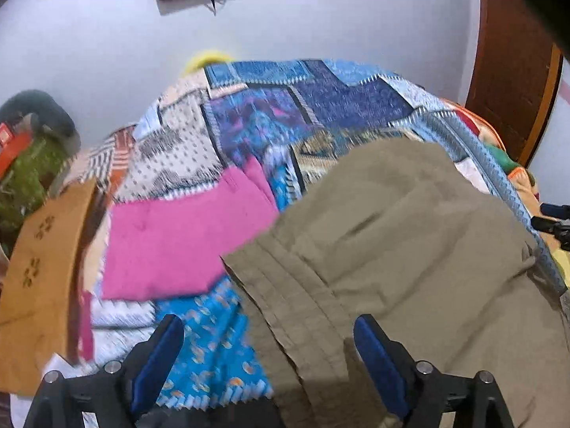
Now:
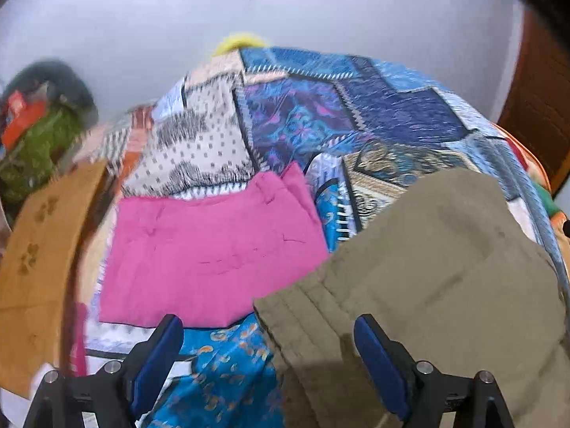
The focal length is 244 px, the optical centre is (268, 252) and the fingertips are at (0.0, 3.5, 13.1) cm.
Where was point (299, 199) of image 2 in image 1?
[258, 184]
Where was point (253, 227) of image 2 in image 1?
[222, 212]
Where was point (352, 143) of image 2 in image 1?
[299, 134]
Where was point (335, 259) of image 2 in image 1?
[281, 218]
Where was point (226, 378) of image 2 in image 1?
[208, 330]
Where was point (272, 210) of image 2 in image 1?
[237, 196]
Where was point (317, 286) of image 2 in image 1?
[267, 239]
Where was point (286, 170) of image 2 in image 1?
[247, 163]
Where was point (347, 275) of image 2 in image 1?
[292, 227]
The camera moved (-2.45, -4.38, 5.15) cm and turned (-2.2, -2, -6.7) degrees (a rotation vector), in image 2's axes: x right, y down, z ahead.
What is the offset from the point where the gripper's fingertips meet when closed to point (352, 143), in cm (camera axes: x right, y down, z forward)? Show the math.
In image 1: (299, 134)
Lens distortion: too large to triangulate
Estimated depth ≈ 25.0 cm
Right of the camera ≈ 9.7 cm
Down from the camera ≈ -12.6 cm
Offset = (right, down, depth) - fingertips = (9.7, -12.6, 25.0) - (0.0, 3.5, 13.1) = (9.7, -16.1, 11.9) cm
Between the fingers? no
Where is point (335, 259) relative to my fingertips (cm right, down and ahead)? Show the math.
In image 1: (281, 218)
Lens distortion: small
Without the rotation = (281, 218) rotated by (2.2, 2, 6.7) degrees = (294, 211)
Disparity in y = 211 - 259 = -48 px
Pixels from centre = 211 - 252 = -41 px
Depth = (focal length × move down - pixels from centre × move ahead) / disparity = (244 × (-4.38) - (-41) × 5.15) / (-48) = (-1068.72 - (-211.15)) / (-48) = -857.57 / (-48) = 17.9 cm
Right of the camera ≈ 5.1 cm
Down from the camera ≈ 0.5 cm
Offset = (right, down, depth) - fingertips = (5.1, 0.5, 17.9) - (0.0, 3.5, 13.1) = (5.1, -3.0, 4.8) cm
Between the fingers? no
